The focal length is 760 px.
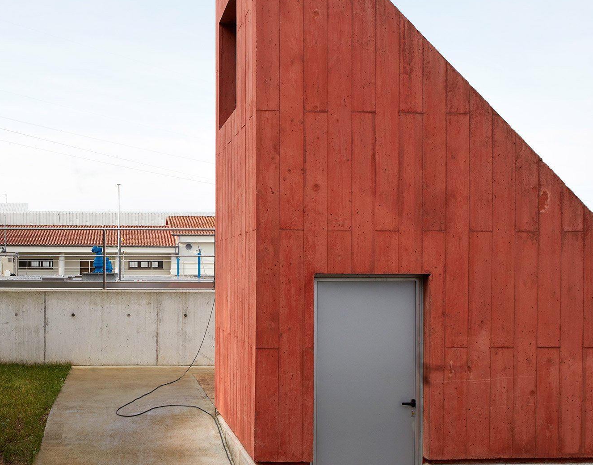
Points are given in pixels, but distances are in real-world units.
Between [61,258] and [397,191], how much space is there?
102 ft

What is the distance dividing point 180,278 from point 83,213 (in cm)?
3436

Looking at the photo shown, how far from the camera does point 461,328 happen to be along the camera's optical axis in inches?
282

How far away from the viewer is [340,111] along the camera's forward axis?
705 centimetres

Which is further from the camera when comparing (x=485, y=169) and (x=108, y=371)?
(x=108, y=371)

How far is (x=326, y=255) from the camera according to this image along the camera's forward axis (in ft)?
23.1

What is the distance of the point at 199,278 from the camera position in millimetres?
25250

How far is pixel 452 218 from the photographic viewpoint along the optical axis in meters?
7.14

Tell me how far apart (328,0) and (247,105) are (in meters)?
1.27

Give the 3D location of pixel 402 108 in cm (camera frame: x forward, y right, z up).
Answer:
(708, 101, 118)

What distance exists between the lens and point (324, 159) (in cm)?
704

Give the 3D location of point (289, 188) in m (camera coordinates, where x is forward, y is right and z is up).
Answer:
(6.99, -0.06, 0.41)

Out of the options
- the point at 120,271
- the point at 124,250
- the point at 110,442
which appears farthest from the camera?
the point at 124,250

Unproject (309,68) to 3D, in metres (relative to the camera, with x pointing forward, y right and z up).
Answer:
(7.02, 0.13, 1.53)

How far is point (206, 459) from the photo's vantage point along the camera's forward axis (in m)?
9.16

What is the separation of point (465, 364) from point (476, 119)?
234 centimetres

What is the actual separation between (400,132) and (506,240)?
1.46m

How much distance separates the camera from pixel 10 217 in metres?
56.6

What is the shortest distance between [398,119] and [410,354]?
2.27 metres

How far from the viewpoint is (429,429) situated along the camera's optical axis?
7092mm

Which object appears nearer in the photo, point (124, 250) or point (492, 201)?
point (492, 201)

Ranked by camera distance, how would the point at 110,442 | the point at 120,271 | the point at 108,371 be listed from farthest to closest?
the point at 120,271
the point at 108,371
the point at 110,442

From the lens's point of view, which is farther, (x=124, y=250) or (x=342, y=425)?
(x=124, y=250)
